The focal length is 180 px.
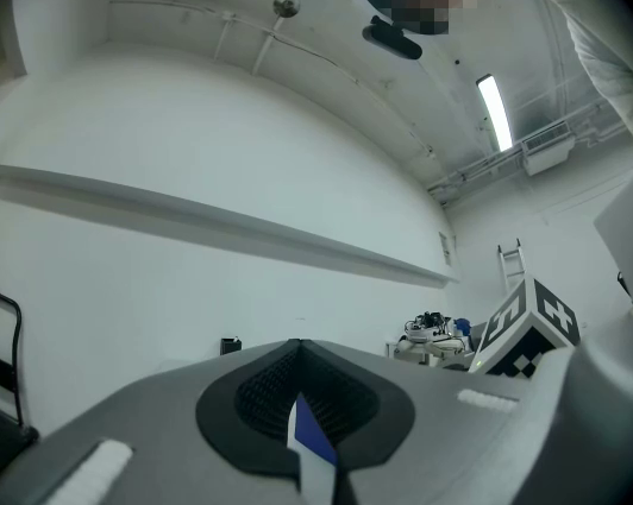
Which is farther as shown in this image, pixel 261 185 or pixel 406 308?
pixel 406 308

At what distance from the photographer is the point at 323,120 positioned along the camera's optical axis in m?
3.492

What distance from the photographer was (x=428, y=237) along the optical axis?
4831mm

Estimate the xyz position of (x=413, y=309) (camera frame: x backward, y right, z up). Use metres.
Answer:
(-3.591, 2.131, -1.232)

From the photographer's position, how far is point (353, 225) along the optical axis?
292.2cm

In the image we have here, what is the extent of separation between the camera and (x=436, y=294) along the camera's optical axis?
4580 mm

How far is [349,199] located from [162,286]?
288.4 centimetres

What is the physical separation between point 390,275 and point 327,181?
6.979 ft

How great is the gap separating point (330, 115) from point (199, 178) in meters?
3.586

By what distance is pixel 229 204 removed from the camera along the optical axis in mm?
1809

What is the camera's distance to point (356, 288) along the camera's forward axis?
8.918 feet

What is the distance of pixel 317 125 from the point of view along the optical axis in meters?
3.275

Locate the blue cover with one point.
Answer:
(311,436)

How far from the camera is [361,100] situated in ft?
12.080

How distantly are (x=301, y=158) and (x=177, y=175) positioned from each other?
5.939 feet

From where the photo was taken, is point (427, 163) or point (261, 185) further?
point (427, 163)

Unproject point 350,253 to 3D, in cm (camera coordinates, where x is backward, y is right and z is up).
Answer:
(-292.0, 55.5, -1.8)

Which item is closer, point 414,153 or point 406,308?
point 406,308
